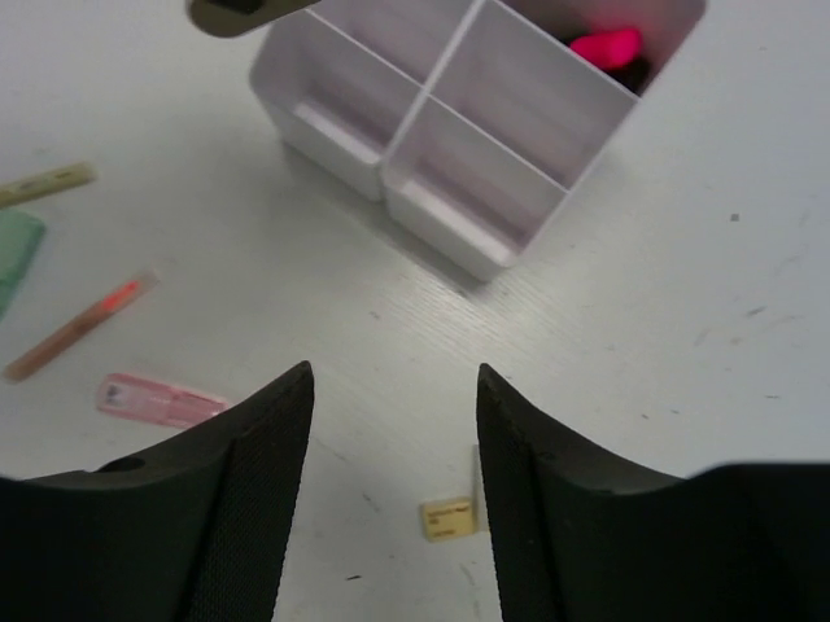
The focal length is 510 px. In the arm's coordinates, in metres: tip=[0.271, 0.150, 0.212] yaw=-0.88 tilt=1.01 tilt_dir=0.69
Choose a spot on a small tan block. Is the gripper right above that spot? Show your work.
Small tan block: at (448, 518)
Going straight down, the gripper lands at: (405, 378)
Gap right in the image ≈ 0.028 m
Gap up in the image ≈ -0.090 m
Image right, in the arm's axes = (cos(yaw), sin(yaw)) = (cos(-0.88), sin(-0.88)) = (0.637, -0.771)
Image up, in the arm's axes = (-sin(yaw), cos(yaw)) = (0.771, 0.637)
Move = gap right · image right + gap up · image up = 0.028 · (0.637, -0.771) + (-0.090) · (0.771, 0.637) = (-0.052, -0.079) m
Goal = tip + move = (0.271, 0.150) + (-0.052, -0.079) = (0.219, 0.071) m
Length of the move = √((-0.052)² + (-0.079)²) = 0.095 m
Lined up (within 0.02 m)? 0.095 ≥ 0.02, so no
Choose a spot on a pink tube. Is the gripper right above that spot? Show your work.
Pink tube: at (610, 51)
Going straight down, the gripper lands at: (405, 378)
Gap right in the image ≈ 0.111 m
Gap up in the image ≈ 0.175 m
Image right, in the arm's axes = (cos(yaw), sin(yaw)) = (cos(-0.88), sin(-0.88)) = (0.637, -0.771)
Image up, in the arm's axes = (-sin(yaw), cos(yaw)) = (0.771, 0.637)
Move = gap right · image right + gap up · image up = 0.111 · (0.637, -0.771) + 0.175 · (0.771, 0.637) = (0.206, 0.026) m
Goal = tip + move = (0.271, 0.150) + (0.206, 0.026) = (0.477, 0.176) m
Length of the move = √(0.206² + 0.026²) = 0.208 m
Lined up (within 0.02 m)? 0.208 ≥ 0.02, so no
